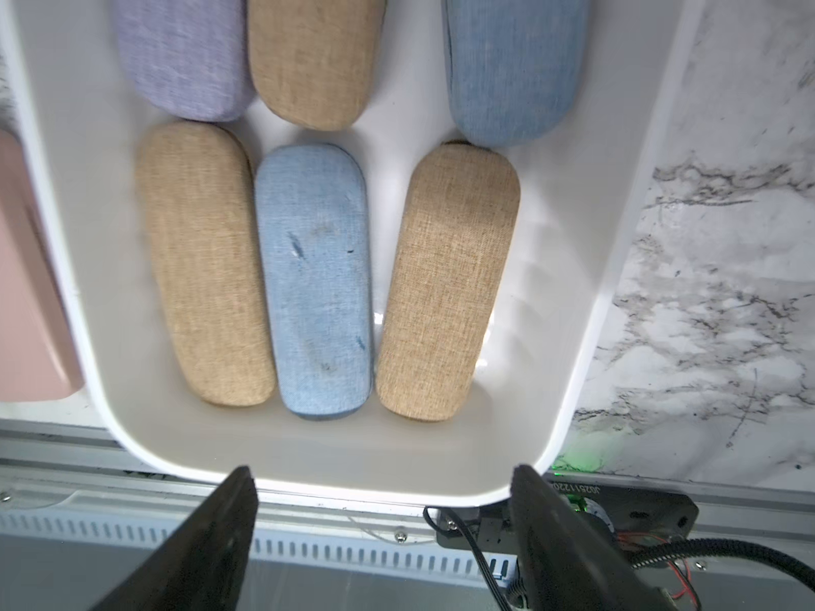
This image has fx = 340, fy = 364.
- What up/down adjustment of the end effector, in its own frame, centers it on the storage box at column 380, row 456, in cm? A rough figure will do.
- 8 cm down.
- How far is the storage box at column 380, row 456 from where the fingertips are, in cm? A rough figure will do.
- About 12 cm.
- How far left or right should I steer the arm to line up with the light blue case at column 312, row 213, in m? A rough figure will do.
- 0.04 m to the left.
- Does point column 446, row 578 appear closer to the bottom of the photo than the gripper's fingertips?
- Yes.
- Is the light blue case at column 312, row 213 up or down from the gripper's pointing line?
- Up.
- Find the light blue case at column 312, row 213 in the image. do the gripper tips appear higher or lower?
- Lower.
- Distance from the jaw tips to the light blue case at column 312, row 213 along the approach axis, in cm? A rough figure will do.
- About 12 cm.
